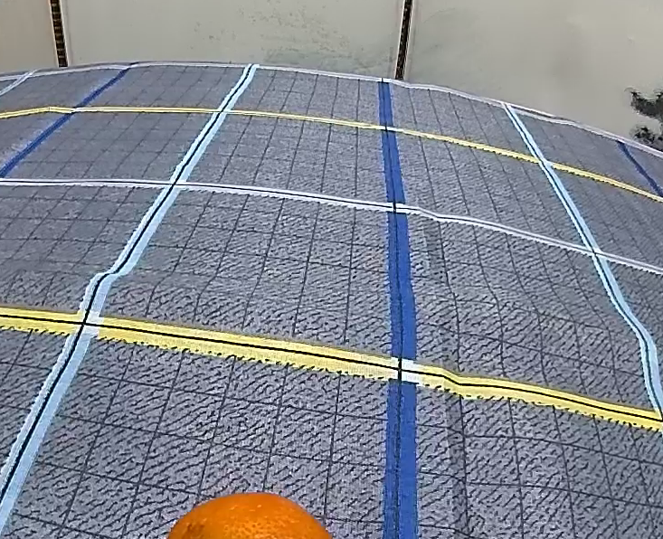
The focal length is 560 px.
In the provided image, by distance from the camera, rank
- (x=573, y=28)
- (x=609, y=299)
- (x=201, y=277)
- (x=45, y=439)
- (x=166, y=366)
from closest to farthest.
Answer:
(x=45, y=439)
(x=166, y=366)
(x=201, y=277)
(x=609, y=299)
(x=573, y=28)

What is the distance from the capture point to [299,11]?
2.352ft

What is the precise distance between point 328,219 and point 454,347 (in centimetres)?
8.7

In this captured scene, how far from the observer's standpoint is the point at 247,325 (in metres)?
0.181

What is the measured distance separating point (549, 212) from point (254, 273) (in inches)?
6.75

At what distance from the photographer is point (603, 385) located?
18.1cm

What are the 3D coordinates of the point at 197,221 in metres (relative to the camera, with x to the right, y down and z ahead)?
(-0.056, -0.022, 0.233)

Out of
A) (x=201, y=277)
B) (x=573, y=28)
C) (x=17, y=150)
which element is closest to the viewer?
(x=201, y=277)

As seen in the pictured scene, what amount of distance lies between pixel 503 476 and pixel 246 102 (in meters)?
0.299

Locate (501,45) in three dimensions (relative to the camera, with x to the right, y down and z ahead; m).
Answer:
(0.233, -0.312, 0.690)

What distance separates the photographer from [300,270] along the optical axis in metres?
0.210

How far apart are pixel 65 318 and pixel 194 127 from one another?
17.8cm

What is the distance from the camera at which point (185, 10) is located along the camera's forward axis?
0.718 metres

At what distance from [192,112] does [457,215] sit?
18.3 cm

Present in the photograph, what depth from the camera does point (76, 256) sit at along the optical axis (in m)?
0.206

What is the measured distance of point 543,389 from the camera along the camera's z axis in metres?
0.174

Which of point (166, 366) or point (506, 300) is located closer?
point (166, 366)

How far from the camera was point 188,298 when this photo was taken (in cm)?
18.9

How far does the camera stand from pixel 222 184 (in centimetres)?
26.1

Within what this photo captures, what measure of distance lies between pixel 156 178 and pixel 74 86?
20.5cm

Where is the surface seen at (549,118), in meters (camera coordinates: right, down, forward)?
(0.187, -0.138, 0.444)

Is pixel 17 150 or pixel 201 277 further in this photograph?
pixel 17 150

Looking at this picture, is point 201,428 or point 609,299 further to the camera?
point 609,299
